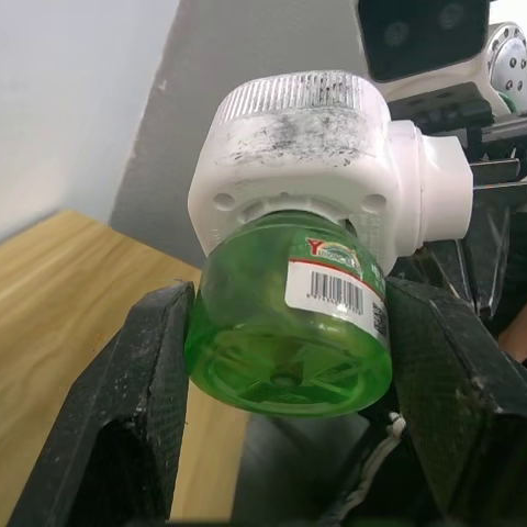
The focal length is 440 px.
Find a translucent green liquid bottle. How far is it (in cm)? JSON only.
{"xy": [288, 339], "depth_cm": 7.8}
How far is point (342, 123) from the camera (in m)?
0.10
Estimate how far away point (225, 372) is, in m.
0.09
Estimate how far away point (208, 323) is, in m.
0.08
